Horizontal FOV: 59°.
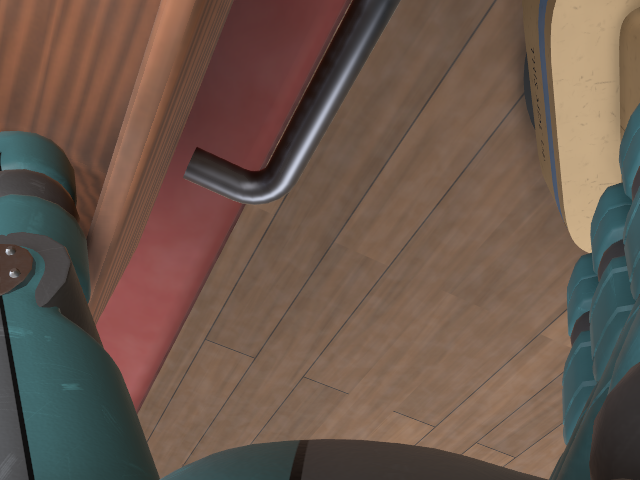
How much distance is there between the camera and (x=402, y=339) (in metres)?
1.40

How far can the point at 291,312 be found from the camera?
4.491 feet

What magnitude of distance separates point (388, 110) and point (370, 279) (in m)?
0.41

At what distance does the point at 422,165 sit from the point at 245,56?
0.89 metres

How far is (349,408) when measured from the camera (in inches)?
62.21

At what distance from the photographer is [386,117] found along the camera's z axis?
3.435 ft

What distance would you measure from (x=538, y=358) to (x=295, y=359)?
612 millimetres

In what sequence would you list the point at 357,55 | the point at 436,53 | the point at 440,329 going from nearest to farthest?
1. the point at 357,55
2. the point at 436,53
3. the point at 440,329

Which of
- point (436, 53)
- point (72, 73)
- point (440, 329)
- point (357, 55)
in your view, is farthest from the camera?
point (440, 329)

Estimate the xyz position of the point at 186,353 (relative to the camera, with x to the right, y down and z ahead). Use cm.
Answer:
(-35.2, 29.9, 148.6)

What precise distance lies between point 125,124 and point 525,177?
1077 millimetres

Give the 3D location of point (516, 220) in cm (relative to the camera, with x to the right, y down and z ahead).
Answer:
(40.6, -4.0, 116.5)

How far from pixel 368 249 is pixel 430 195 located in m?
0.19

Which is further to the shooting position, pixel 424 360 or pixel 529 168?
pixel 424 360

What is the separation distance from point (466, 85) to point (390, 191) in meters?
0.26

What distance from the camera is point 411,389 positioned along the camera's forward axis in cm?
151.2

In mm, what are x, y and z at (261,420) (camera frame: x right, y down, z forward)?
(-170, 526, 1642)

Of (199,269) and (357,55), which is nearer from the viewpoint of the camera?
(357,55)

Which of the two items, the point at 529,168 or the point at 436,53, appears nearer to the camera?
the point at 436,53

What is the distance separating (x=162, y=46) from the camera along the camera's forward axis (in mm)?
115

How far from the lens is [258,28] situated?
235mm

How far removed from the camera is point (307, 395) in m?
1.56

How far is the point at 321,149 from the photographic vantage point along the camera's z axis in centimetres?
109.6
